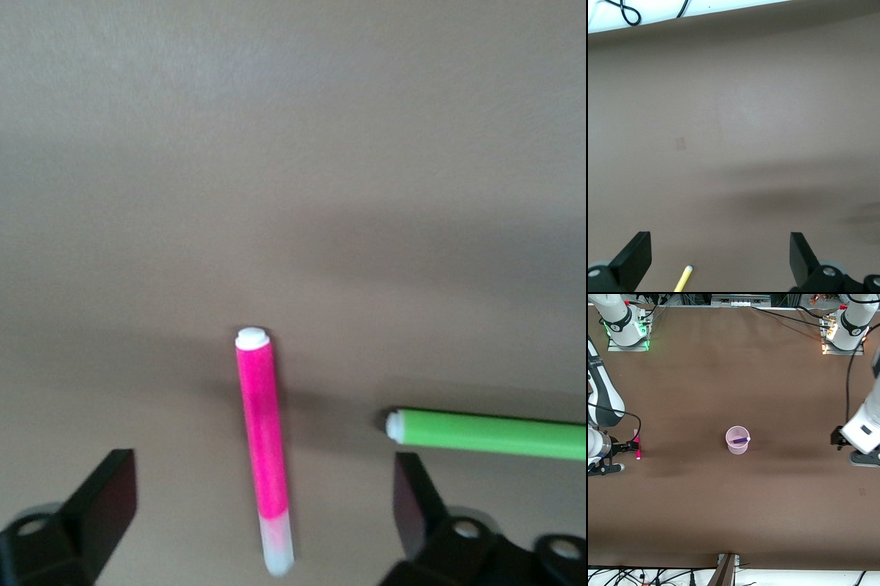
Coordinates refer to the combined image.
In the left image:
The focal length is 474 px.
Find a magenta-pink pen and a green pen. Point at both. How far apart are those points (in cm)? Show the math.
Magenta-pink pen: at (262, 428), depth ≈ 21.8 cm
Green pen: at (519, 436), depth ≈ 20.7 cm
Offset across the image ≈ 11.4 cm
Depth offset = 21.8 − 20.7 = 1.1 cm
Total distance = √(offset across the image² + depth offset²) = √(11.4² + 1.1²) = 11.5 cm
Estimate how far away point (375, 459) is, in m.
0.229
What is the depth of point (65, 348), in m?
0.227
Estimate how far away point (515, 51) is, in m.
0.172
